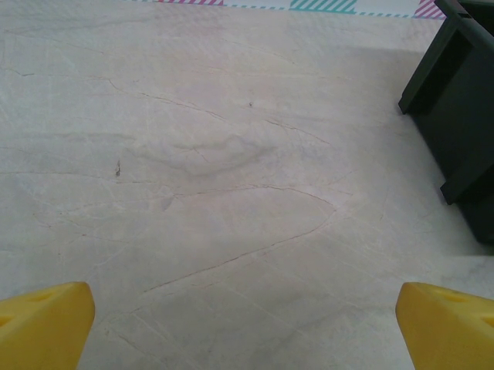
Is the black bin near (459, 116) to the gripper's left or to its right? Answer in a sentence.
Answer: In the photo, the black bin near (459, 116) is found to the right of the gripper.
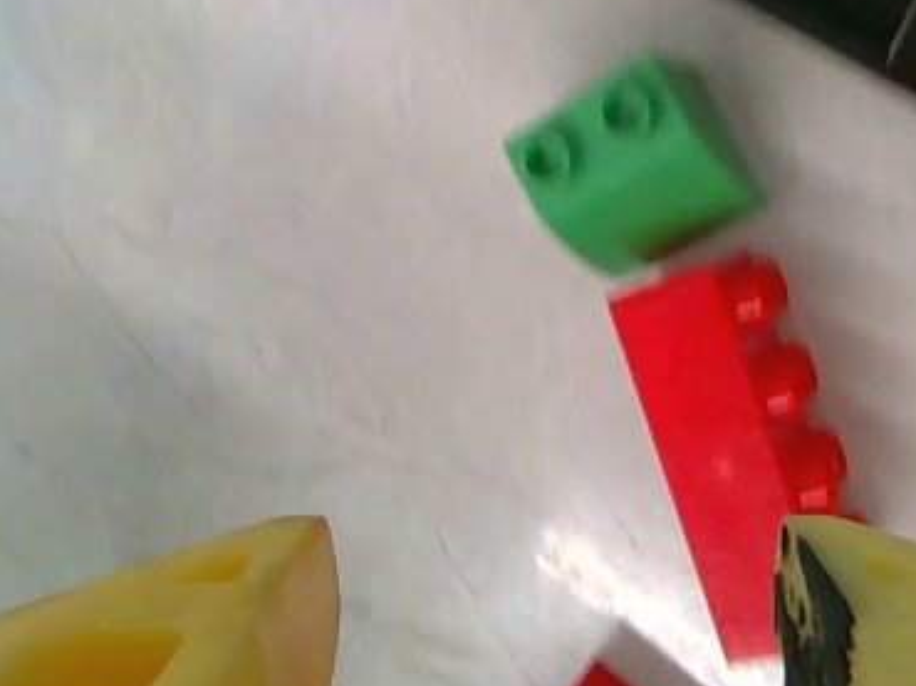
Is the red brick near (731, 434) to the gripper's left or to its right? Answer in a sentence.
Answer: In the photo, the red brick near (731, 434) is found to the right of the gripper.
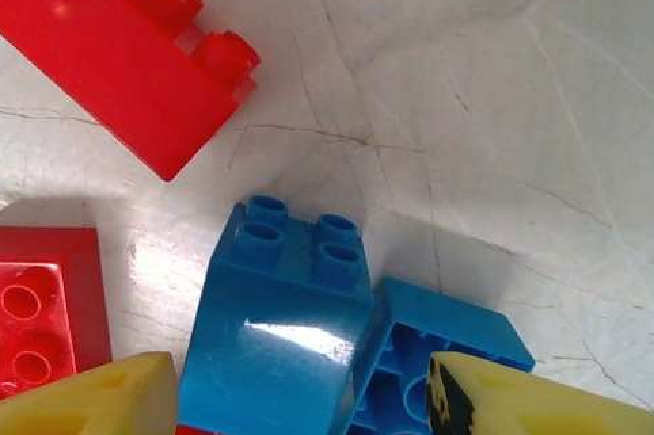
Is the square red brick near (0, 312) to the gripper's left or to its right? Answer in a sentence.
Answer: In the photo, the square red brick near (0, 312) is found to the left of the gripper.
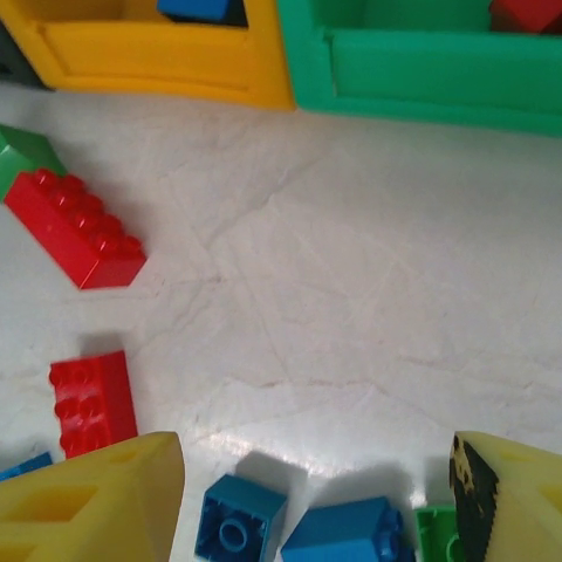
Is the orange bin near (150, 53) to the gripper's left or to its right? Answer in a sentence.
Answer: In the photo, the orange bin near (150, 53) is found to the left of the gripper.
